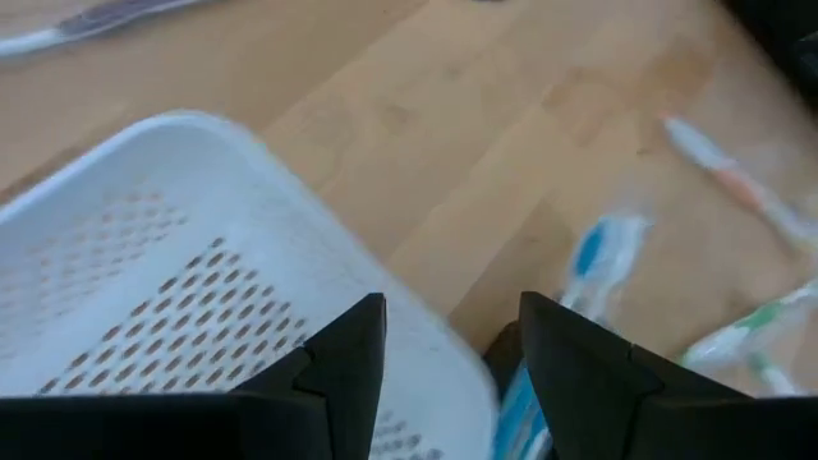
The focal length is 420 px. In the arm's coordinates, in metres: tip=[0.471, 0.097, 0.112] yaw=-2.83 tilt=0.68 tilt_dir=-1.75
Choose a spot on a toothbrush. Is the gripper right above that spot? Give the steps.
Toothbrush: at (69, 32)
Spot straight below the gripper: (356, 320)
Offset right in the image ≈ -0.139 m
Offset up in the image ≈ 0.128 m
Image right, in the arm's axes = (cos(yaw), sin(yaw)) = (cos(-2.83), sin(-2.83)) = (-0.952, -0.307)
Image up, in the arm's axes = (-sin(yaw), cos(yaw)) = (0.307, -0.952)
Move = offset right · image right + offset up · image up = -0.139 · (-0.952, -0.307) + 0.128 · (0.307, -0.952) = (0.172, -0.079) m
Goal = tip + move = (0.471, 0.097) + (0.172, -0.079) = (0.643, 0.018) m
Distance to move = √(0.172² + (-0.079)²) = 0.189 m
Lined up (within 0.02 m)? 0.189 ≥ 0.02, so no
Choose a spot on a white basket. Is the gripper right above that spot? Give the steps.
White basket: at (183, 262)
Spot straight below the gripper: (356, 320)
Offset right in the image ≈ -0.081 m
Offset up in the image ≈ 0.024 m
Image right, in the arm's axes = (cos(yaw), sin(yaw)) = (cos(-2.83), sin(-2.83)) = (-0.952, -0.307)
Image up, in the arm's axes = (-sin(yaw), cos(yaw)) = (0.307, -0.952)
Move = offset right · image right + offset up · image up = -0.081 · (-0.952, -0.307) + 0.024 · (0.307, -0.952) = (0.084, 0.002) m
Goal = tip + move = (0.471, 0.097) + (0.084, 0.002) = (0.555, 0.099) m
Distance to move = √(0.084² + 0.002²) = 0.084 m
Lined up (within 0.02 m)? 0.084 ≥ 0.02, so no
